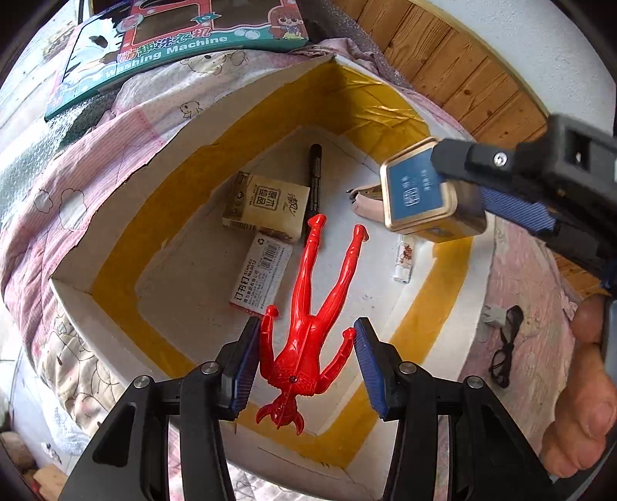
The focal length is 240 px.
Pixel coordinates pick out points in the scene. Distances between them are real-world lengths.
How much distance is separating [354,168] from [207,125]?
20.2 cm

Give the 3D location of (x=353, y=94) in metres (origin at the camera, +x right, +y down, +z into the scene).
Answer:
(0.049, -0.182, 0.210)

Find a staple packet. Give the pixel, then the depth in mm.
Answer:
(260, 276), 207 mm

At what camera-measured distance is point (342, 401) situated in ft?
0.679

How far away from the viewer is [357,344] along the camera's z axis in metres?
0.112

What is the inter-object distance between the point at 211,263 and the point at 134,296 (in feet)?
0.267

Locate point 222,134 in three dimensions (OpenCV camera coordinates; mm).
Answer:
(-65, -96, 152)

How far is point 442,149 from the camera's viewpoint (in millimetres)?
88

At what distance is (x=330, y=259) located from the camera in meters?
0.246

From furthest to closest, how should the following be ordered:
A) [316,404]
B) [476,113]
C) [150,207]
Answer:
1. [476,113]
2. [316,404]
3. [150,207]

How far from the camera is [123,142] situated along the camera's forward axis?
0.673 ft

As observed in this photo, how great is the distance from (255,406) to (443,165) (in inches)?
8.75

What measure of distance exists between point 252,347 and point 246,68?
0.390 m

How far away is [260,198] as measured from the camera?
21.4 centimetres

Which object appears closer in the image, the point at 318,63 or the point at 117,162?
the point at 318,63

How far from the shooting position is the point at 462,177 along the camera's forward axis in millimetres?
80

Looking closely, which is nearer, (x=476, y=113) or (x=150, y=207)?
(x=150, y=207)

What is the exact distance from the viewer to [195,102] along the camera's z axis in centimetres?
24.8
